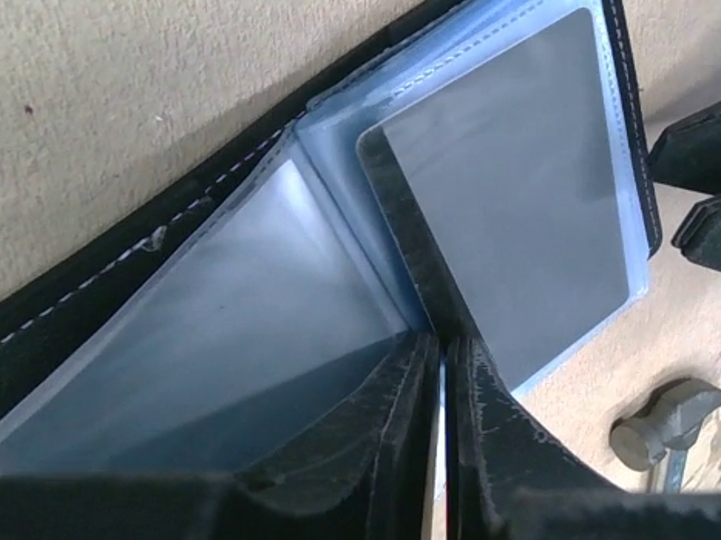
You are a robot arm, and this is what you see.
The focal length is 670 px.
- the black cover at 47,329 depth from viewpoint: 0.109 m.
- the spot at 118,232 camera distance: 0.110 m.
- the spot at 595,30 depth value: 0.136 m.
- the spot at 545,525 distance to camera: 0.031 m.
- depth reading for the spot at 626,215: 0.161 m.
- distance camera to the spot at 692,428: 0.221 m.
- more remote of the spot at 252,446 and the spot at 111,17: The spot at 252,446.
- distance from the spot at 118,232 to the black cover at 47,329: 0.017 m.
